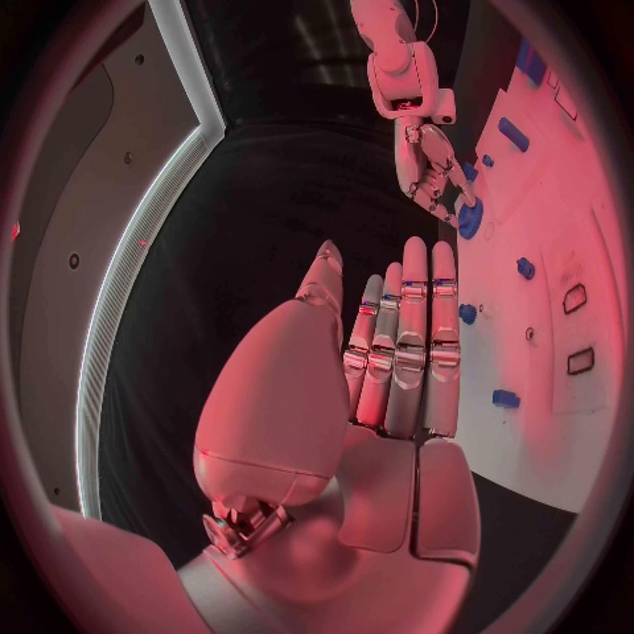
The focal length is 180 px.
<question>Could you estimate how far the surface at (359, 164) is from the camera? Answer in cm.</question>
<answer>I'd say 75.1 centimetres.</answer>
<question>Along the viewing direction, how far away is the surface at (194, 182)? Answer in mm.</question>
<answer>893 millimetres, roughly.</answer>
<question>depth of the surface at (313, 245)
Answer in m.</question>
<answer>Its depth is about 0.667 metres.</answer>
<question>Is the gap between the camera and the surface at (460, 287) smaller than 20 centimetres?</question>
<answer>No.</answer>
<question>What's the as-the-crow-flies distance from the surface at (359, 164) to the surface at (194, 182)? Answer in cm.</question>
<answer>About 104.5 centimetres apart.</answer>
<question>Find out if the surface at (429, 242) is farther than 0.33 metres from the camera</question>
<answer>Yes.</answer>
